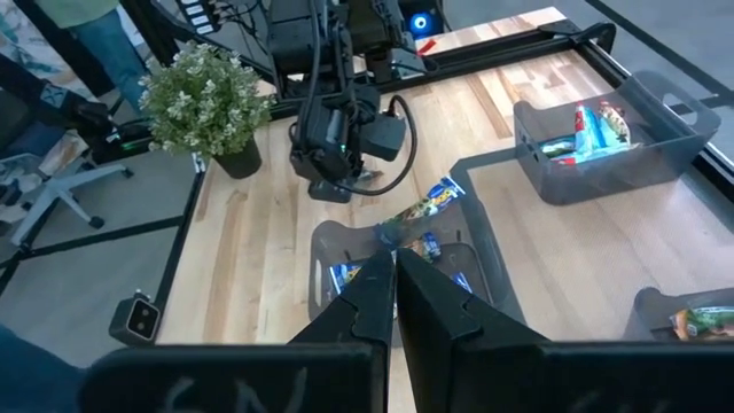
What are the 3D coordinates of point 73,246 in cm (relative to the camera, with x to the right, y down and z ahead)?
(-151.7, 22.7, 193.4)

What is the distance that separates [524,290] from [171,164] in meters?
2.273

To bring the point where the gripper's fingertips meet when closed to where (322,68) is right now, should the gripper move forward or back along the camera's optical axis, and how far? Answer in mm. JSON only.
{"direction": "forward", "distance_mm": 256}

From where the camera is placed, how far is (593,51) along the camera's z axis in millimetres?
660

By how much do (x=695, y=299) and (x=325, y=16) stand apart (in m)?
0.423

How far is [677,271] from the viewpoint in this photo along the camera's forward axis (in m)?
0.392

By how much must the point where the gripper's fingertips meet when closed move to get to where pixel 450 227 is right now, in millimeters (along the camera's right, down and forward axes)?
(102, 14, 379)

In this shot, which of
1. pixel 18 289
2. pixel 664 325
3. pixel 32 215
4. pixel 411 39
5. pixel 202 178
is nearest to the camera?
pixel 664 325

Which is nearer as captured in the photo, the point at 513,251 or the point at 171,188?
the point at 513,251

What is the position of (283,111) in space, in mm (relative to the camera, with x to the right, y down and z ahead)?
(-162, -184, 755)

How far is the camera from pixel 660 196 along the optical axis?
45.5cm

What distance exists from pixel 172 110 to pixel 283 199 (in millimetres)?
202

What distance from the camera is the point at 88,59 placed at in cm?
281.0

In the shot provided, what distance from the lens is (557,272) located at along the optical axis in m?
0.421

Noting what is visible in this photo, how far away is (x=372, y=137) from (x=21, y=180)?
2.565 meters

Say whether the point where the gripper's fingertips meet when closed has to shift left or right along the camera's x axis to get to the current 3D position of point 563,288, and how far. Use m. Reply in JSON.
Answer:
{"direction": "right", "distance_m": 0.209}

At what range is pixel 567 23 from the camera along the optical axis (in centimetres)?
72.3

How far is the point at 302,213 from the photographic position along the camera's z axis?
0.571m

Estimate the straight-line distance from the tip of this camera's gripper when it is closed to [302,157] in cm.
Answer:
29.1

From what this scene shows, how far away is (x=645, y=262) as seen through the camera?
40.6 cm

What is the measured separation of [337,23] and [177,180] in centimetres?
203.7

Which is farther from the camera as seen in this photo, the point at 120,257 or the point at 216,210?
the point at 120,257

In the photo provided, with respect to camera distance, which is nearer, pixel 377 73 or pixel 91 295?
pixel 377 73

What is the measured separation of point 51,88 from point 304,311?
0.651m

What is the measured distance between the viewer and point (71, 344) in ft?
4.950

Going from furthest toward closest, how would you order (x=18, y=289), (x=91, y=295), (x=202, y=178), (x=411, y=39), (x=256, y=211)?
(x=18, y=289) > (x=91, y=295) > (x=411, y=39) > (x=202, y=178) > (x=256, y=211)

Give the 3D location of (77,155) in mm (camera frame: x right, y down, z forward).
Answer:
(-1838, -304, 2371)
